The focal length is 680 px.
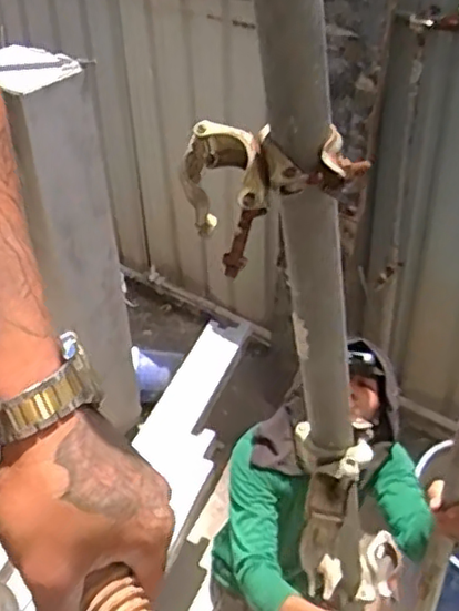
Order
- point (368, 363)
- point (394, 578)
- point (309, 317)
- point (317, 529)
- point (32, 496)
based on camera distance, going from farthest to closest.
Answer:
1. point (368, 363)
2. point (394, 578)
3. point (317, 529)
4. point (309, 317)
5. point (32, 496)

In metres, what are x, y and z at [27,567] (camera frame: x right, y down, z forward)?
(-0.094, 0.121, 0.327)

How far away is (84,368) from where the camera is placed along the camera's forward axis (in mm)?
354

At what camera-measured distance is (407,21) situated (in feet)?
7.973

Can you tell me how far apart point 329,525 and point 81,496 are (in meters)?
0.521

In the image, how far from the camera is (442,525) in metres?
1.155

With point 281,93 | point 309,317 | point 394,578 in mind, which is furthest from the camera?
point 394,578

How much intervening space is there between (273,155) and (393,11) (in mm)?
2212

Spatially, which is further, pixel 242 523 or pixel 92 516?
pixel 242 523

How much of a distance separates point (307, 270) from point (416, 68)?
83.07 inches

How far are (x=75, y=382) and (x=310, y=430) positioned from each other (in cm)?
47.8

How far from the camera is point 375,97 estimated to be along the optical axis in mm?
2706

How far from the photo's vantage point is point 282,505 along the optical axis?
164.2 centimetres

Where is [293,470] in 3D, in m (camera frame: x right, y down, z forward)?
(0.147, 0.382, 1.645)

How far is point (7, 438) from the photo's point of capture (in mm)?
325

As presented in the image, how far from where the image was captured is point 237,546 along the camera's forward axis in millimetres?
1587

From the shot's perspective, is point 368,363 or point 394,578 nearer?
point 394,578

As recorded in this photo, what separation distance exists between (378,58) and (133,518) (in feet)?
8.426

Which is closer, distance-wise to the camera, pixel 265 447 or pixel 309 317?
pixel 309 317

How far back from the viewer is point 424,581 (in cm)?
135.4

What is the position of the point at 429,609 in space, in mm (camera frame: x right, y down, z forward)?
(380, 574, 1374)

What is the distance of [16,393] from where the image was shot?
32.5 cm

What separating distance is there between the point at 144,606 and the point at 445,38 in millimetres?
2367
